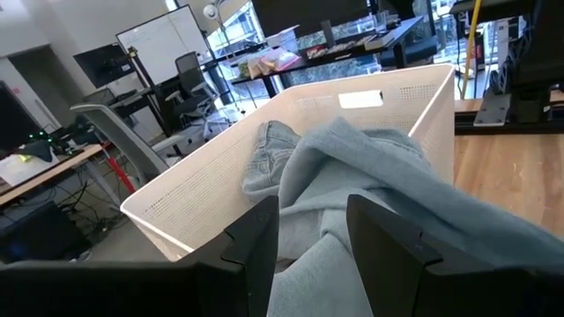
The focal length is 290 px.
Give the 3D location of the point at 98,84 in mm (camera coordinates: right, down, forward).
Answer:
(-1547, -645, 2346)

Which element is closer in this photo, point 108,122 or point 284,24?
point 108,122

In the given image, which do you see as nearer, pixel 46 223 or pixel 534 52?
pixel 534 52

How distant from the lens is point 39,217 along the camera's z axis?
78.31 inches

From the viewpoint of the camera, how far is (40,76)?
3.659 metres

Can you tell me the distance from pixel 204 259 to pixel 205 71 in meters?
3.769

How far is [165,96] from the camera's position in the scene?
3.163 metres

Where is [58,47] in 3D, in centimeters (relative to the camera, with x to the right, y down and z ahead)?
(-288.0, -146.2, 359.6)

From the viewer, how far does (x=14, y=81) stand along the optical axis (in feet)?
11.186

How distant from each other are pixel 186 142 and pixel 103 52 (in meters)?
1.205

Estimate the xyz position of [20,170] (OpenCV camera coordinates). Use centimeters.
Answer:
(-172.7, 5.7, 184.8)

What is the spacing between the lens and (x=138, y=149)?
41.72 inches

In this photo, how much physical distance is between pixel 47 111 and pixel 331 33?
3733mm

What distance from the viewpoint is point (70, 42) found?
339.5cm

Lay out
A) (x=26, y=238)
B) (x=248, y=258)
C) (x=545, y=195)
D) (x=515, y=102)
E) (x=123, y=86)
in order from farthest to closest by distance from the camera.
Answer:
(x=123, y=86)
(x=26, y=238)
(x=515, y=102)
(x=545, y=195)
(x=248, y=258)

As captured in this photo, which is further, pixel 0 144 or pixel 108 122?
pixel 0 144

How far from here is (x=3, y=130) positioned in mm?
2269

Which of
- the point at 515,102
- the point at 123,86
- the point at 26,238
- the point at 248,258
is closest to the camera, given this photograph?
the point at 248,258

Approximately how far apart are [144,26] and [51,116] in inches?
66.07

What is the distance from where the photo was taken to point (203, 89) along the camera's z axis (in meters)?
3.275

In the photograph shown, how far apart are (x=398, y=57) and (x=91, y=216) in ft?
8.537

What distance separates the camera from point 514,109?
583 mm

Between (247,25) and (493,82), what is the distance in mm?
3230
